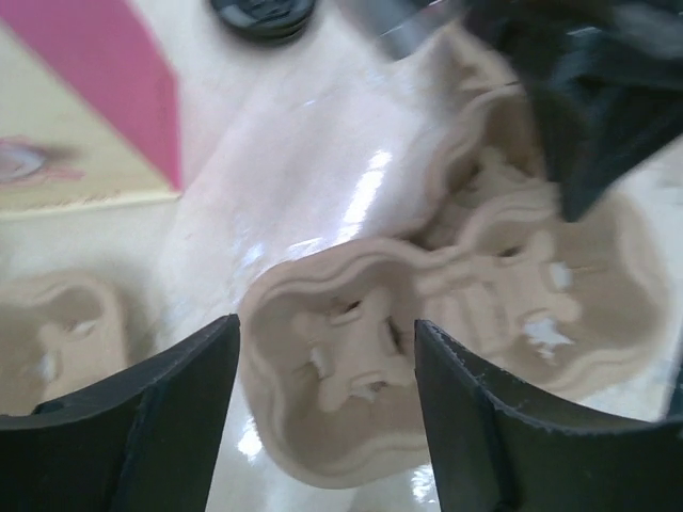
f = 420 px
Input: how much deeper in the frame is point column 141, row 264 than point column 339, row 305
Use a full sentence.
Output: Relative to the camera, point column 141, row 264 is deeper than point column 339, row 305 by 7.8 cm.
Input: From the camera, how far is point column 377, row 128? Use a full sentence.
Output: The camera is separated from point column 377, row 128 by 32.7 cm.
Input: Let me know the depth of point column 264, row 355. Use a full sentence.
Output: From where the picture was taken, point column 264, row 355 is about 19.5 cm away.
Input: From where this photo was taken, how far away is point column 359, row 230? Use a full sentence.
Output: Point column 359, row 230 sits 31.2 cm from the camera.
